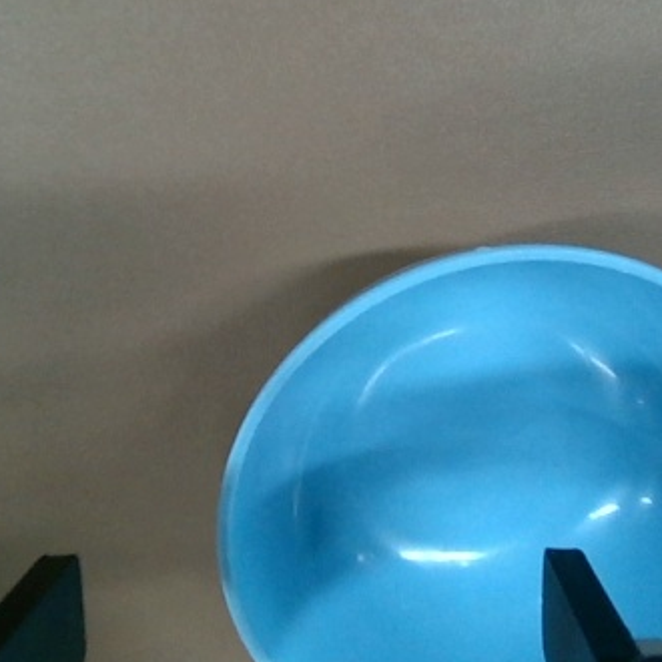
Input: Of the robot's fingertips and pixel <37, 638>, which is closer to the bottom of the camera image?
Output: Pixel <37, 638>
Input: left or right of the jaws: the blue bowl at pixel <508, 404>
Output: Right
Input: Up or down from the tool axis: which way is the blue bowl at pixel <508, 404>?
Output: Up
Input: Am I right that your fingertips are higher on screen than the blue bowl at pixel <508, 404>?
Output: No
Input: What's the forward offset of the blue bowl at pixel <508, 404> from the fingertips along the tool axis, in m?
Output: 0.05 m
